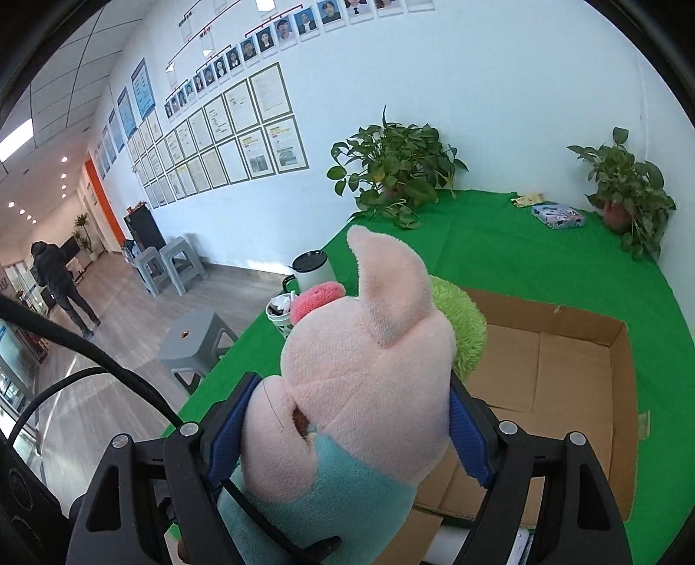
> please estimate depth for the point at x=301, y=198
1) 1002 mm 2) 4978 mm 3) 1710 mm 4) 2918 mm
3) 1710 mm
> Estimate the depth separation of the point at x=212, y=347 relative to the point at x=246, y=410.
1) 358 mm 2) 642 mm 3) 1152 mm 4) 200 mm
3) 1152 mm
> Estimate depth: the point at x=324, y=160.
1) 1433 mm 2) 678 mm 3) 152 mm 4) 321 mm
1) 1433 mm
> The point at x=353, y=114 is how far from the camera?
1) 1157 mm 2) 3934 mm 3) 627 mm 4) 2133 mm
1) 1157 mm
> Along the viewing direction, how far away is the point at x=378, y=395?
1) 144 mm 2) 88 mm
2) 88 mm
> Is the point at x=439, y=363 nearer than 40 mm to the camera or not?
1) No 2) Yes
1) No
> Find the distance between the point at x=439, y=363 and the point at x=353, y=114.
1) 2286 mm 2) 1438 mm
2) 1438 mm
